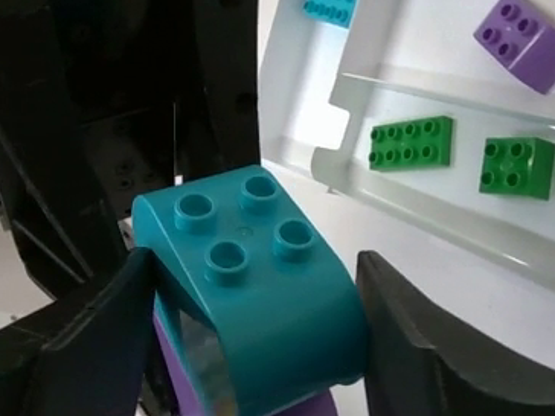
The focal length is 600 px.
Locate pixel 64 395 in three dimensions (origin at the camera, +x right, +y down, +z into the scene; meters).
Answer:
(-0.031, 0.027, 0.088)

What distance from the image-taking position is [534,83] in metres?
0.325

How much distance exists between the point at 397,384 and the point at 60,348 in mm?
52

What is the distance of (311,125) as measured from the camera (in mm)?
505

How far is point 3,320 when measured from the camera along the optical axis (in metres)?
0.522

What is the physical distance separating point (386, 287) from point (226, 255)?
1.39 inches

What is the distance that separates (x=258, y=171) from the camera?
0.148 meters

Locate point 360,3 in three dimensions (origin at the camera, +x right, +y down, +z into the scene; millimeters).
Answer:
(59, -145, 418)

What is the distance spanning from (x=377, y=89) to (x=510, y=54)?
0.421 ft

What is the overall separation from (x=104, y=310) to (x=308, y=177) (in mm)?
390

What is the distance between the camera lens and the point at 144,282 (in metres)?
0.135

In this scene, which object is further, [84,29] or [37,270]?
[37,270]

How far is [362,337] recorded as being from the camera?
0.408 feet

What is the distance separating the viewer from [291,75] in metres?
0.525

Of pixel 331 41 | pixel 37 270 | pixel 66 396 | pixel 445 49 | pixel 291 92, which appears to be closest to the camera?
pixel 66 396

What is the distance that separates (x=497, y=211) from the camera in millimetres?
346

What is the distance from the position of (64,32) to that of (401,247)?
29.5 centimetres

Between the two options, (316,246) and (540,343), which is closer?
(316,246)

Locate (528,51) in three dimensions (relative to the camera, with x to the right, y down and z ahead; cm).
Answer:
(13.6, -8.5, 31.9)

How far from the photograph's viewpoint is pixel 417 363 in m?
0.084

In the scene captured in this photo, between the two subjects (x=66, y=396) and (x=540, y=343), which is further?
(x=540, y=343)

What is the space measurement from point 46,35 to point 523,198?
272 mm

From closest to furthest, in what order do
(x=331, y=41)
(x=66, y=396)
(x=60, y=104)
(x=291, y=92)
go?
(x=66, y=396), (x=60, y=104), (x=331, y=41), (x=291, y=92)
